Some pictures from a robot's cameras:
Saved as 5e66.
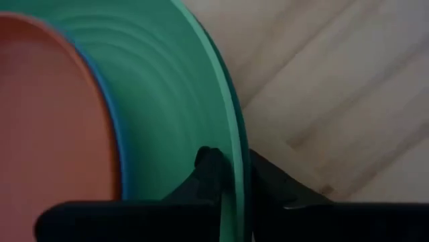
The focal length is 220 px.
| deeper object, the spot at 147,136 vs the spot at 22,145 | The spot at 22,145 |
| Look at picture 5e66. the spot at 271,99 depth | 0.126 meters |
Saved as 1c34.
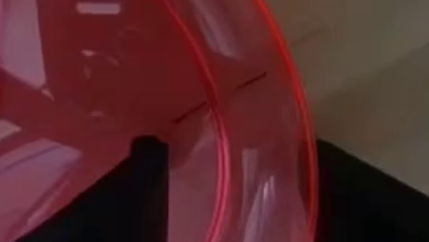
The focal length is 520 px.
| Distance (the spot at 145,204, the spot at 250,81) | 0.041 meters |
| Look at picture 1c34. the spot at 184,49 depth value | 0.105 meters |
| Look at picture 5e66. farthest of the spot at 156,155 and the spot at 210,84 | The spot at 156,155 |
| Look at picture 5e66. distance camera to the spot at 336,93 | 0.117 meters |
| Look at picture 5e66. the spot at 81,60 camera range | 0.131 meters |
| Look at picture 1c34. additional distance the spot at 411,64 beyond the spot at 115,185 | 0.027 meters |
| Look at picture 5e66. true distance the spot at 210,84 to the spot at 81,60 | 0.085 meters |
